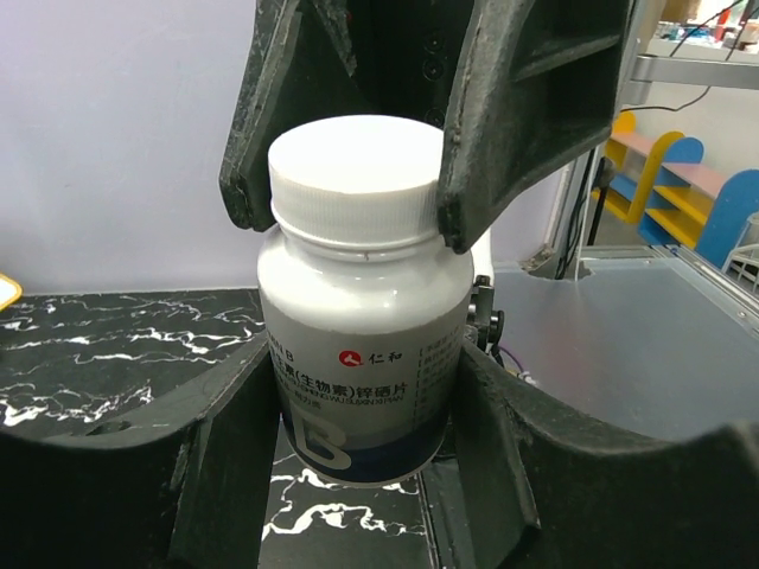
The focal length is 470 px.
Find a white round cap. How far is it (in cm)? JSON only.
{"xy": [354, 178], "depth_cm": 8.3}
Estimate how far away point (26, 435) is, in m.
0.471
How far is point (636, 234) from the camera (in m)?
2.480
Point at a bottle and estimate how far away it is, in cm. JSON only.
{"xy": [362, 283], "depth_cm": 9.1}
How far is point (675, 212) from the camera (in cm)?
233.3
